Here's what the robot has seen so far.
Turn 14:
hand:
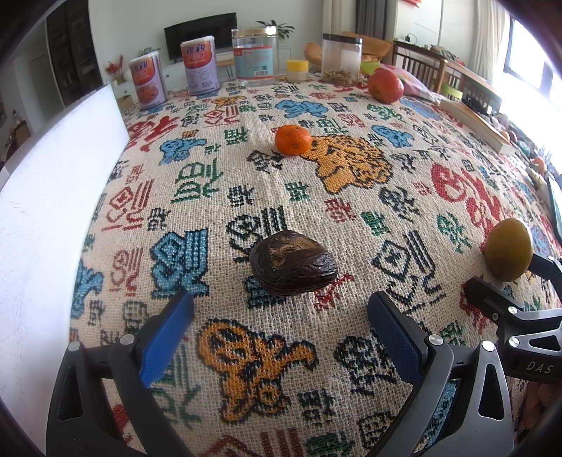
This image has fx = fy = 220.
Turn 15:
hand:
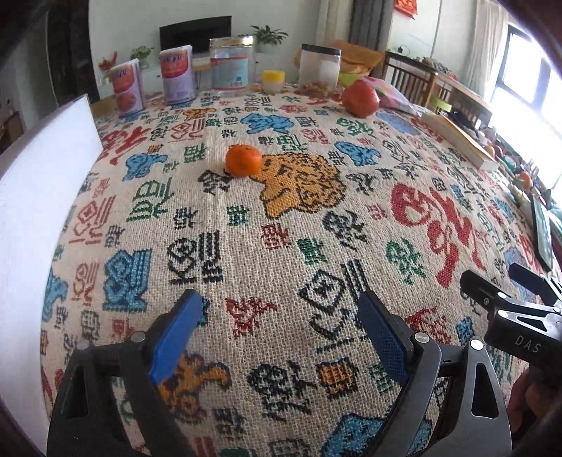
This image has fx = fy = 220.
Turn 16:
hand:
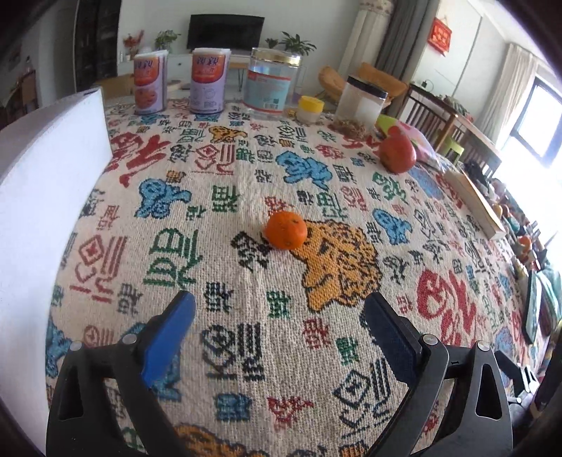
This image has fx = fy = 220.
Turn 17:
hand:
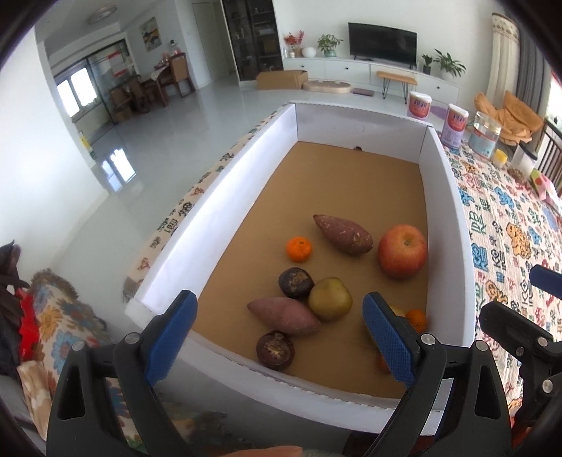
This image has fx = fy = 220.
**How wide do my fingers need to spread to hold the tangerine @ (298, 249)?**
3.4 cm.

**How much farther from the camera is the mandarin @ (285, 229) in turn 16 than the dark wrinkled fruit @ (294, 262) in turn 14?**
7.0 cm.

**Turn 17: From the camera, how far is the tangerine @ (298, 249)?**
27.5 cm.

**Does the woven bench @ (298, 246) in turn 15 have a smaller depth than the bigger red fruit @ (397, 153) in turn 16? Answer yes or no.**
Yes.

